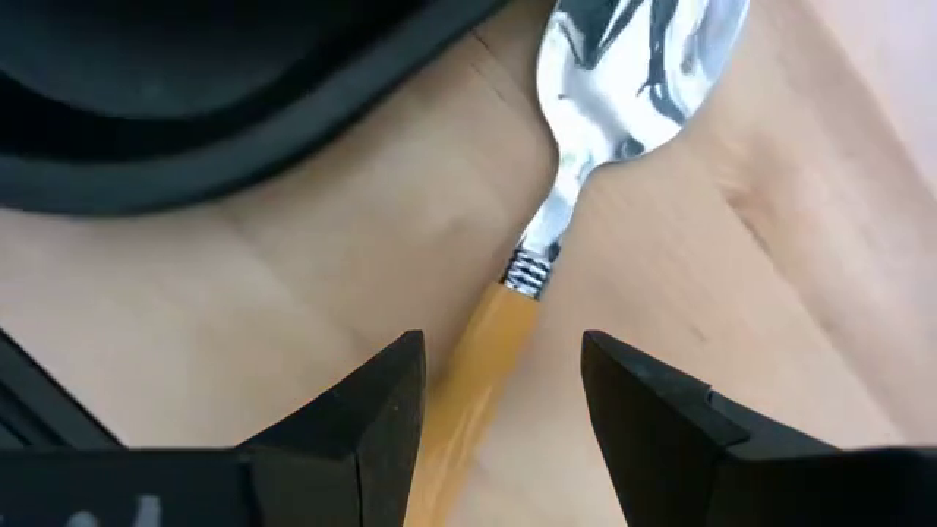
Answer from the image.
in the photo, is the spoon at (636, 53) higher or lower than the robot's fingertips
higher
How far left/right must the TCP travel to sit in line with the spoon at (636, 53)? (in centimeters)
right 2.9
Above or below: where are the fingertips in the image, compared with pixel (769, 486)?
above
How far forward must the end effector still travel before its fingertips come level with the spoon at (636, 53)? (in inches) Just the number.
1.0
